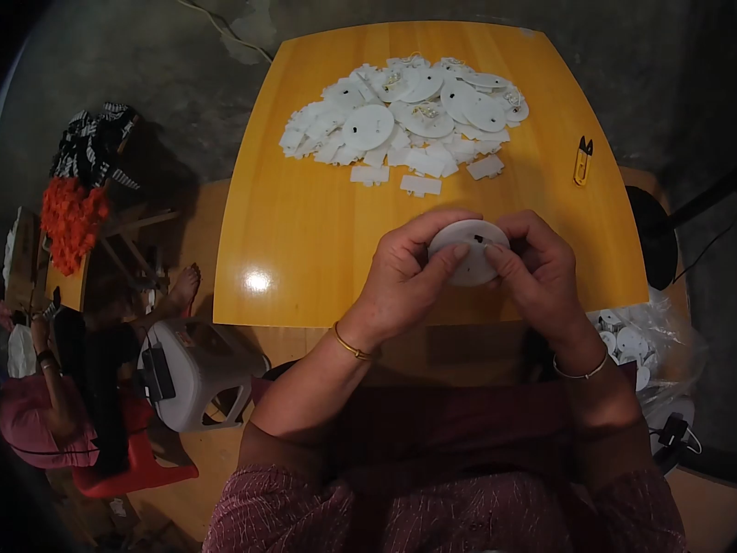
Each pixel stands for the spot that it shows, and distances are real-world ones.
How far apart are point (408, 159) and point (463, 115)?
96 millimetres

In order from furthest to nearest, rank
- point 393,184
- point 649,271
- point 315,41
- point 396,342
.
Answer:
point 649,271 → point 396,342 → point 315,41 → point 393,184

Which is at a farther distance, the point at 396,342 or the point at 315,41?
the point at 396,342

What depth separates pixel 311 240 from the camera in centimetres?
33.5

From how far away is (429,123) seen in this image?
30.2 cm

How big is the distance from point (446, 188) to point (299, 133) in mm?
221

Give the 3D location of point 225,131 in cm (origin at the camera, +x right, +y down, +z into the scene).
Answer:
(-48.4, -46.3, 75.9)

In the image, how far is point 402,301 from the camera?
0.199 m

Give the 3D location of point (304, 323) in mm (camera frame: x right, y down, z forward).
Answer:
(-75, 55, 322)

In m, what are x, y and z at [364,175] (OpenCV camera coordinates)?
(-0.007, -0.124, 0.337)

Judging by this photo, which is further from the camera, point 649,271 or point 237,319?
point 649,271

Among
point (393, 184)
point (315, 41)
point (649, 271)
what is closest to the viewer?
point (393, 184)

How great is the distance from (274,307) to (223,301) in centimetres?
8.3

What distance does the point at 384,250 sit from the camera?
0.208 metres

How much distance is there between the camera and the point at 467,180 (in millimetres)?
315

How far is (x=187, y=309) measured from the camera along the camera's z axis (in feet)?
3.020

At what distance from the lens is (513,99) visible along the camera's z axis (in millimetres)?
303

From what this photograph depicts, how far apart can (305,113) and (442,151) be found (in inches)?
8.27

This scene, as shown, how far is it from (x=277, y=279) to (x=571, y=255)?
30.9 centimetres

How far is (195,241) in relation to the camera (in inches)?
41.08

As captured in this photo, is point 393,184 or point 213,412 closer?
point 393,184

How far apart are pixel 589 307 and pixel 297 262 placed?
0.360 metres

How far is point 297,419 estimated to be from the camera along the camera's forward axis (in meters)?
0.253
